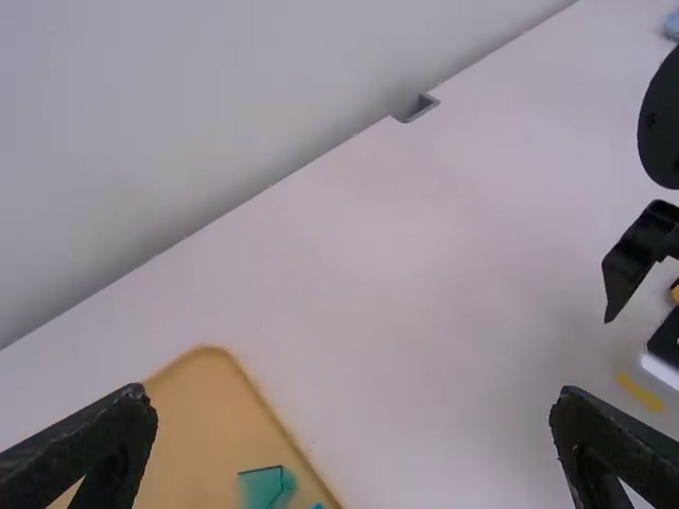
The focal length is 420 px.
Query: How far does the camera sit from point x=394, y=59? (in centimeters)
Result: around 52.2 centimeters
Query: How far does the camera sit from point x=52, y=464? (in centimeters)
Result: around 6.4 centimeters
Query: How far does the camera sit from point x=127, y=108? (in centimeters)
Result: around 35.8 centimeters
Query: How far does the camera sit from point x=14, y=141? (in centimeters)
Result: around 31.8 centimeters
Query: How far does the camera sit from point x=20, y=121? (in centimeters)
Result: around 31.4 centimeters
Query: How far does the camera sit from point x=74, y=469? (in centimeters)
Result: around 6.9 centimeters
